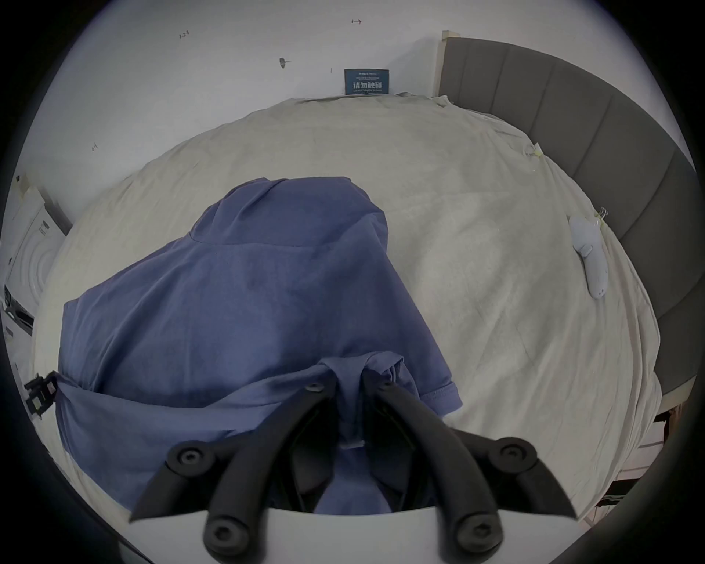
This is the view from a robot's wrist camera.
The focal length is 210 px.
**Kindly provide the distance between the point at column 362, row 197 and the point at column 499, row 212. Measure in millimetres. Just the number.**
162

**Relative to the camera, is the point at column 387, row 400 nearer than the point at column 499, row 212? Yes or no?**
Yes.

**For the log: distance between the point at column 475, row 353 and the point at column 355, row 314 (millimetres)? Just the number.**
94

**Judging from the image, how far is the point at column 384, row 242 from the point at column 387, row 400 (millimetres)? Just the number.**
121

